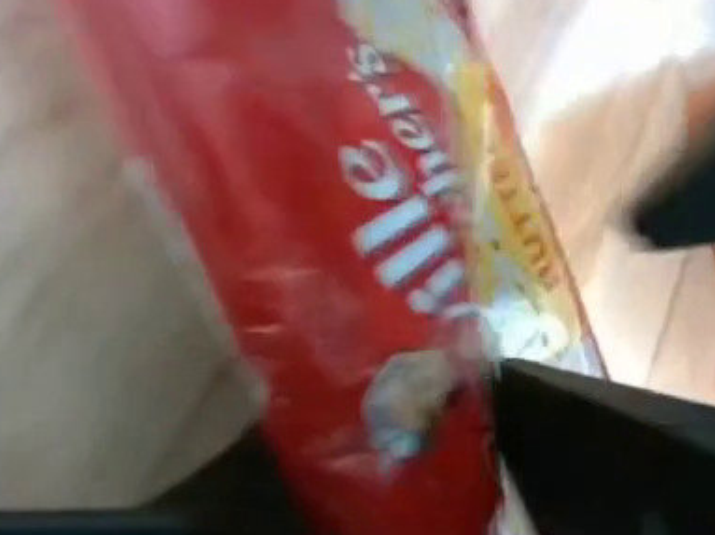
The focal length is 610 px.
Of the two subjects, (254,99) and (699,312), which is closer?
(254,99)

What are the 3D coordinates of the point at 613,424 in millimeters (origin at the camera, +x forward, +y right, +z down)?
(64, 27, 17)

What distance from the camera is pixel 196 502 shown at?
6.0cm

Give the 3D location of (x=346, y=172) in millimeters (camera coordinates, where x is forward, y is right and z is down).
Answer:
(86, -2, -13)

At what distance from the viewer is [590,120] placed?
166 mm

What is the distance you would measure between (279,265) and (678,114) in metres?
0.17

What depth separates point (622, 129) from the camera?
0.18m

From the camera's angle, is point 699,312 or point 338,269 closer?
point 338,269

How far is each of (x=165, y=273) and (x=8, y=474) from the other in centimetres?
3.3

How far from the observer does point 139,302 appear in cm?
8.8

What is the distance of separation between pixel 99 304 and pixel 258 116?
34 millimetres

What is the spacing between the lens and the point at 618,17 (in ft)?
0.59

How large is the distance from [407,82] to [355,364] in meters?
0.04

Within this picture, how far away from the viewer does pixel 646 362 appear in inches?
6.96

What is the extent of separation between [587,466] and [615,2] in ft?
0.52

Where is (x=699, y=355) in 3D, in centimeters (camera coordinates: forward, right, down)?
(19.8, 11.4, 2.9)

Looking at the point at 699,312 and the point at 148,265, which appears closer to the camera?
the point at 148,265

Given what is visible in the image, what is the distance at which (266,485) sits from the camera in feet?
0.21

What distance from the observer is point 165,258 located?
0.09 m

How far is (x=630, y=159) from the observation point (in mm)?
177
